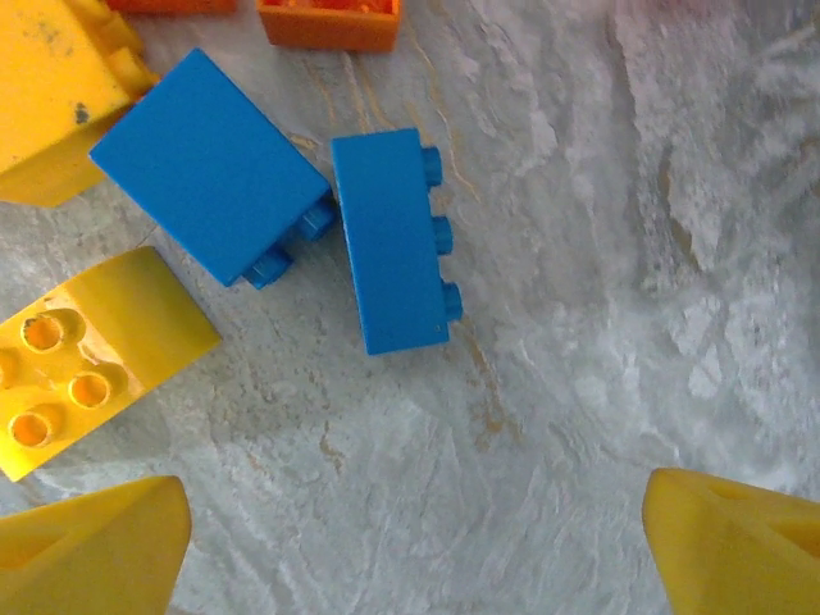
[request] the orange lego at pixel (314, 24) relative to the jaws, all three axes please
Measure in cm.
[reply] left: 2.3 centimetres, then up: 8.2 centimetres, then forward: 6.3 centimetres
[request] How far left/right, up/down and in/out from the fingertips is the yellow brick at pixel (72, 69), in cm?
[reply] left: 6.8 centimetres, then up: 7.3 centimetres, then forward: 3.9 centimetres
[request] What vertical offset, in the gripper frame, lies between the blue brick at pixel (195, 154) and the gripper's approach axis, in cm?
[reply] up: 5.7 centimetres
[request] Left or right: where is the blue brick at pixel (195, 154) relative to the jaws?
[reply] left
[request] Moving forward 8 centimetres along where it's aimed, does the hand stay short of the blue brick at pixel (195, 154)? (yes/no)
[reply] no
